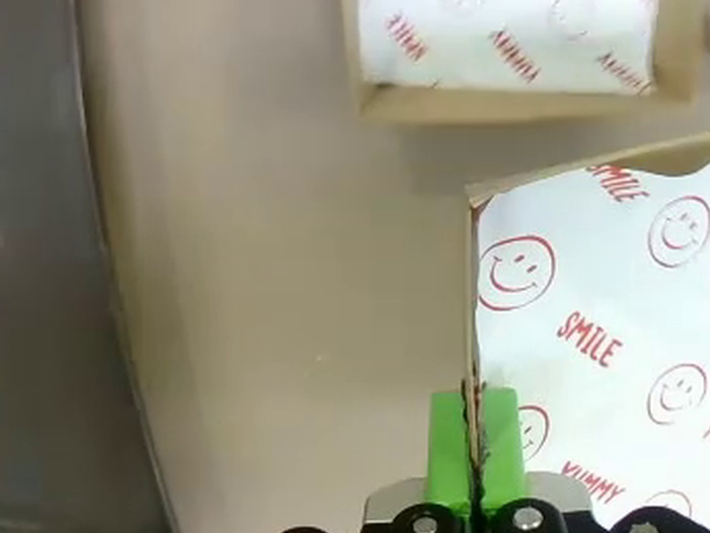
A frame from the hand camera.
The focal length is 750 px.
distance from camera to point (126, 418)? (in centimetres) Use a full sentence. From where the picture was taken, point (126, 418) is about 34.4 cm away.
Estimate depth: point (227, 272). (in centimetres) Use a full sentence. Point (227, 272) appears at a camera distance of 31.9 cm.
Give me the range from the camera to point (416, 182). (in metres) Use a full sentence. Looking through the camera, point (416, 182) is about 0.302 m away.
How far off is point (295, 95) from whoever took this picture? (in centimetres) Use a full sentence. Looking through the camera, point (295, 95) is about 29.2 cm away.
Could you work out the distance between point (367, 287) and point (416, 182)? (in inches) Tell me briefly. Straight-line distance, point (367, 287) to point (416, 182): 2.0 in.
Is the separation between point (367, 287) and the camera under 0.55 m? Yep
